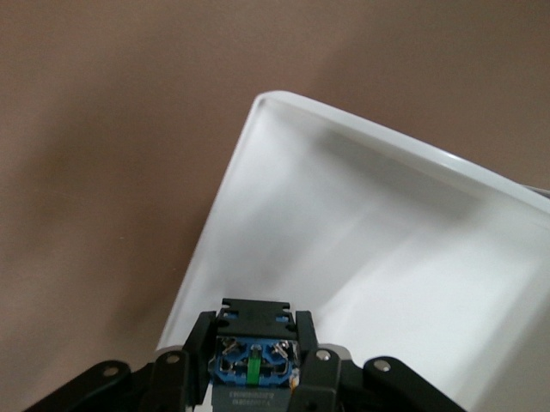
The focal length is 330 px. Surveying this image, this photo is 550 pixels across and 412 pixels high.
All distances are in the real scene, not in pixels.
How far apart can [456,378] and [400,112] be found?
219 mm

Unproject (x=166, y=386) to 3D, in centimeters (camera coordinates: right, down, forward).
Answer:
(-3.2, 5.2, 9.6)

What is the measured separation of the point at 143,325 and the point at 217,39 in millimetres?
280

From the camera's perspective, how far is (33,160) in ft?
0.919

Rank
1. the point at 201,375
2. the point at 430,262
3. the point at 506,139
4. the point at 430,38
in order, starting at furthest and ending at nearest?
the point at 506,139
the point at 430,38
the point at 430,262
the point at 201,375

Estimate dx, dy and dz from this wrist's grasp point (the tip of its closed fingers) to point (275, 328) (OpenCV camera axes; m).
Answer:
(0.010, -0.008, -0.023)

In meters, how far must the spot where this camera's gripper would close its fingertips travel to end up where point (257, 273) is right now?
0.027

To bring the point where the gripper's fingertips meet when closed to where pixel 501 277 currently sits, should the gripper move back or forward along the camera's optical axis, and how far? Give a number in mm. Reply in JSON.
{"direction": "forward", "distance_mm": 27}

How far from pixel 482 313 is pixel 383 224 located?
0.291 ft

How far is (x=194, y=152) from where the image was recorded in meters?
0.294

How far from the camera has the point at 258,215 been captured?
0.166m

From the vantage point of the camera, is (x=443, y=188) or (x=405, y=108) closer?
(x=443, y=188)

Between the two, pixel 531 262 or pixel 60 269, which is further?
pixel 60 269

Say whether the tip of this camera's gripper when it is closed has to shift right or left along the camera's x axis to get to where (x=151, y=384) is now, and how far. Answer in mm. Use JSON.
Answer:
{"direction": "left", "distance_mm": 27}

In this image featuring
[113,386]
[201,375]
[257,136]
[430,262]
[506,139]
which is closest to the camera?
[113,386]

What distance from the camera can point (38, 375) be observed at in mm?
338

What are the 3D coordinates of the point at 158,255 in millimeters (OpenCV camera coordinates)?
(-113, 46, 317)

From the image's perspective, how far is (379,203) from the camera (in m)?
0.172

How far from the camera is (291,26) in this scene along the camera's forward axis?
274mm

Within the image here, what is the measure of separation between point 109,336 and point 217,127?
237 millimetres

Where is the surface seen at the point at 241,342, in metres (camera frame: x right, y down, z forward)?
(-0.015, 0.055, 0.136)

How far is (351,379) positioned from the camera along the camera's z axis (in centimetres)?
10.9

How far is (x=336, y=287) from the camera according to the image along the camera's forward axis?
18.2 cm

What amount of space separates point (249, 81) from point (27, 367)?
1.175 feet

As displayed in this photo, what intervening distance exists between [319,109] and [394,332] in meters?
0.138

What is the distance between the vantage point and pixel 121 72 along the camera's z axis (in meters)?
0.269

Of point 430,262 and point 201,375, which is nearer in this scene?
point 201,375
